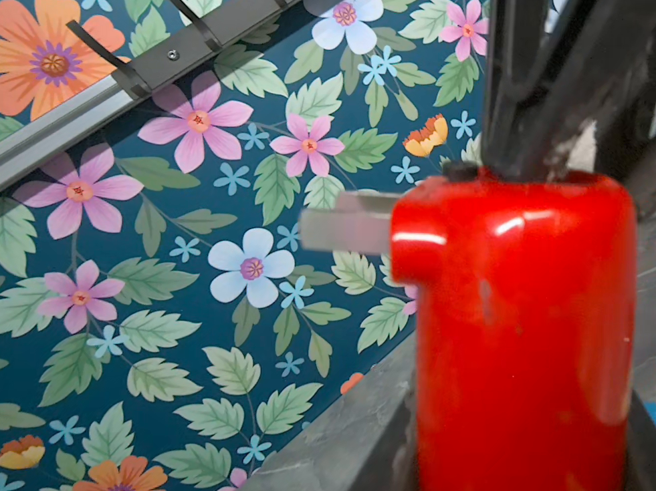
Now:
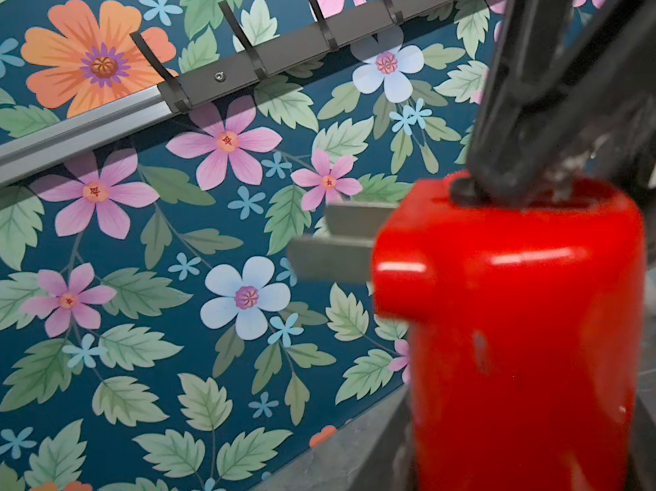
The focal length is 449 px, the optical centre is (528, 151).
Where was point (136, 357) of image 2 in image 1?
[158, 339]
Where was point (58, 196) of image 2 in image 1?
[44, 201]
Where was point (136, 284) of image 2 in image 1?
[141, 272]
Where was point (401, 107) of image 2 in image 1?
[368, 58]
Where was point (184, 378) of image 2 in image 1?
[209, 351]
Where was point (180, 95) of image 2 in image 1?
[136, 80]
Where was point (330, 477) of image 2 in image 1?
[361, 416]
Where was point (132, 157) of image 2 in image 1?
[107, 152]
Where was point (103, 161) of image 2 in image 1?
[79, 160]
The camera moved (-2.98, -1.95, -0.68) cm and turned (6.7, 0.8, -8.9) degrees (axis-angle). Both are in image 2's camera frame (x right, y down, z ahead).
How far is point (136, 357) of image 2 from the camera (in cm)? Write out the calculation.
In image 1: (158, 339)
Lens distortion: small, but non-square pixels can throw off triangulation
Estimated depth ~ 46.4 cm
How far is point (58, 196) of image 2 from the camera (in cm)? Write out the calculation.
In image 1: (44, 201)
Lens distortion: small
With the camera's turn undone = (44, 201) rotated by (-6.7, -0.8, 8.9) degrees = (19, 177)
Shift in x = 19 - 58 = -39 px
Pixels from centre = 19 - 528 = -509 px
Depth = (focal length * move right - pixels from centre * move ahead) / shift = (449 * (-2.98) - (-509) * (-0.68)) / (-39) = (-1338.02 - 346.12) / (-39) = -1684.14 / (-39) = 43.2 cm
